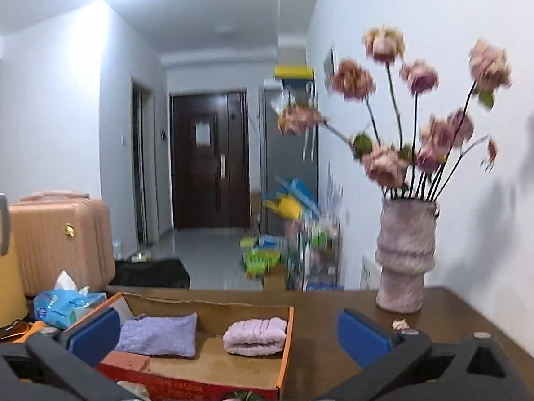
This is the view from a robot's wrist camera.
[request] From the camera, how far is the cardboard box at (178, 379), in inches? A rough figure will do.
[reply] Estimated at 14 in.
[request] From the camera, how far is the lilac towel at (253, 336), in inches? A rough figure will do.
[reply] Estimated at 20 in.
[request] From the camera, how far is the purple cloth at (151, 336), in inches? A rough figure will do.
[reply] Estimated at 21 in.
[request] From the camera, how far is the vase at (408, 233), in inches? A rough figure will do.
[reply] Estimated at 23 in.
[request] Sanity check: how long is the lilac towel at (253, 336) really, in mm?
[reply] Maybe 101 mm.
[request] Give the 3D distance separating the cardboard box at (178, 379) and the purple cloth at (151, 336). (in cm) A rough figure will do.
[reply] 19 cm
